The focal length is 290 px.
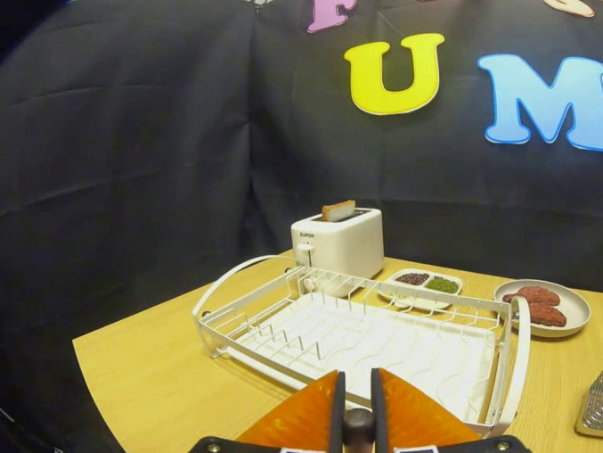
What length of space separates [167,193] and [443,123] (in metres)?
0.81

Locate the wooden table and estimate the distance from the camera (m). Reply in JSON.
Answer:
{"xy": [157, 380], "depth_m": 0.333}

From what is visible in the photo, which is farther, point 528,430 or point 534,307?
point 534,307

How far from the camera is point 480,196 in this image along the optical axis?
59.1cm

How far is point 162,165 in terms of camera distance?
2.680ft

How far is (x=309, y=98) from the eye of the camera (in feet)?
2.91

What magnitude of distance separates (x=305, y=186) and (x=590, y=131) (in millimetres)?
845

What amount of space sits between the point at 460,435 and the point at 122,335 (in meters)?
0.59

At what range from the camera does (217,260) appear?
984 mm

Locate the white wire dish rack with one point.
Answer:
[281, 318]

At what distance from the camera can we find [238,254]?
1035 millimetres

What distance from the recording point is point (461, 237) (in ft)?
2.08

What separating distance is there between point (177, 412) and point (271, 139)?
3.144ft

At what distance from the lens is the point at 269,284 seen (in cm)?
48.2

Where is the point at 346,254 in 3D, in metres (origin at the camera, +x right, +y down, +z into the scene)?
(0.083, 0.059, 0.528)

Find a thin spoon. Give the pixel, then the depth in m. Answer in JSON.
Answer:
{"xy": [358, 438], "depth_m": 0.078}

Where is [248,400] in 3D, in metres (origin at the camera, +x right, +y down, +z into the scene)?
(-0.076, 0.234, 0.290)

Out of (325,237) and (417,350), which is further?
(325,237)

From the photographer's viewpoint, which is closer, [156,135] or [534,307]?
[534,307]

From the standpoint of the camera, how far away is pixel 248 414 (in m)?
0.27

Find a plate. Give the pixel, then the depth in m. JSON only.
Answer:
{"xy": [574, 308], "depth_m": 0.334}

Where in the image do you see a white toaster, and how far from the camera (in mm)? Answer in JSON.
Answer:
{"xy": [336, 242], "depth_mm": 512}
